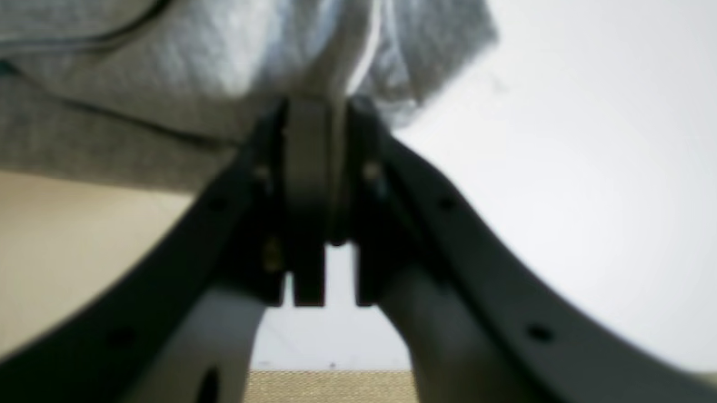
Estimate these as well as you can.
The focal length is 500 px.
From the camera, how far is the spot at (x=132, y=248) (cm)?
14.8cm
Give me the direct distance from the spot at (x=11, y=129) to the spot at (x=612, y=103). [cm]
18.4cm
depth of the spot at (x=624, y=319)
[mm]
185mm
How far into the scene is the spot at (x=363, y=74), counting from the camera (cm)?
12.3cm
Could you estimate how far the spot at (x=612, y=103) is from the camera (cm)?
17.0cm
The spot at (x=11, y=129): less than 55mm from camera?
no
